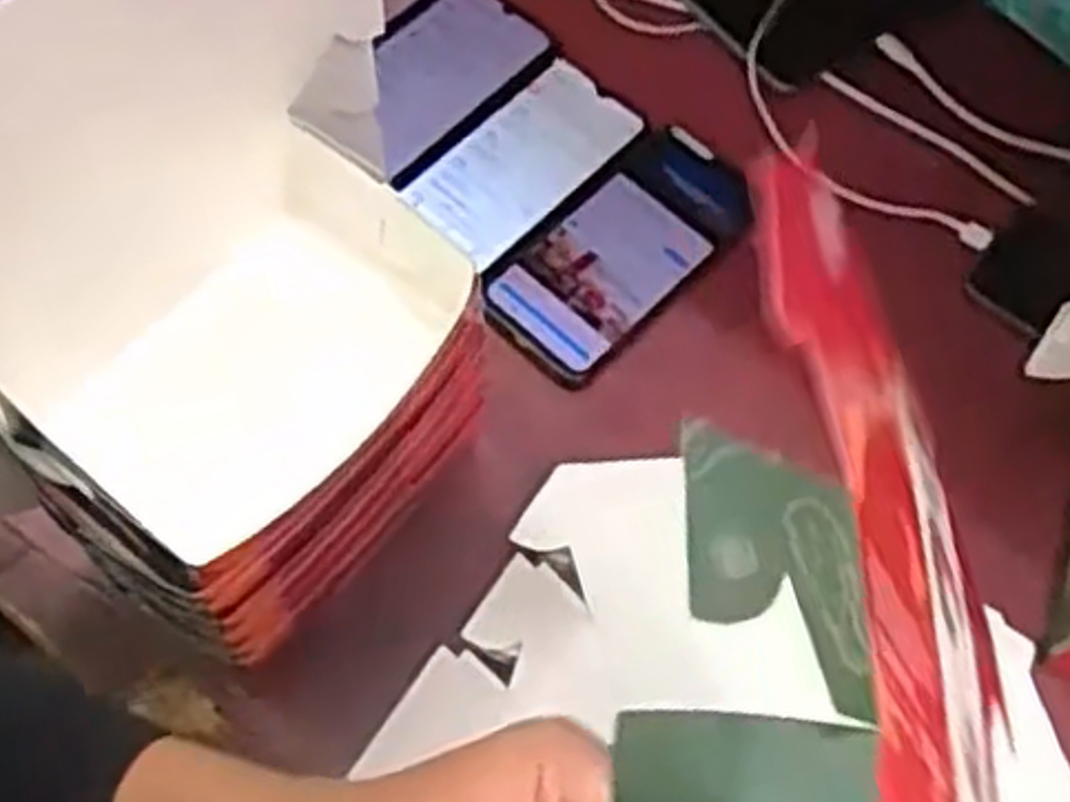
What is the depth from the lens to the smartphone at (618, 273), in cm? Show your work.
Edges: (517, 345), (717, 158)
True size across the view ≈ 15.2 cm
Size in pixels = √((717 - 517)² + (345 - 158)²) = 274 px
Focal length ≈ 1370 px
Depth = focal length · true size / size in pixels = 1370 · 15.2 / 274 = 76.0 cm
